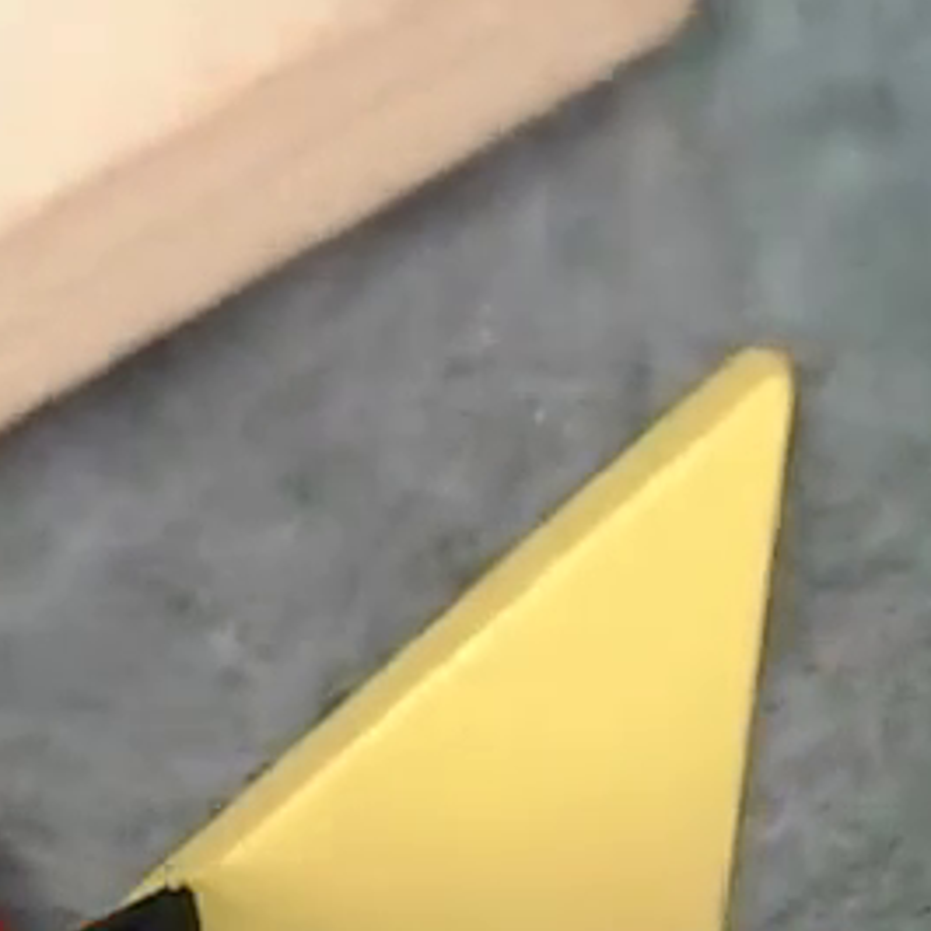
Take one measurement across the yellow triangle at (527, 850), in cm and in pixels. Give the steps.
True size ≈ 4.2 cm
Endpoints: (228, 811), (727, 876)
Size in the image = √((727 - 228)² + (876 - 811)²) = 503 px
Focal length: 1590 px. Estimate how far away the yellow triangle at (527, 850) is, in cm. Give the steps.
Depth = focal length · true size / size in the image = 1590 · 4.2 / 503 = 13.3 cm
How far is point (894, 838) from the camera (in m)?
0.143
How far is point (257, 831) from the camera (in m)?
0.128
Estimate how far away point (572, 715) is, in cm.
12.4
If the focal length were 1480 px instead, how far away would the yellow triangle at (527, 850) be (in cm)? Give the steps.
Depth = focal length · true size / size in the image = 1480 · 4.2 / 503 = 12.4 cm
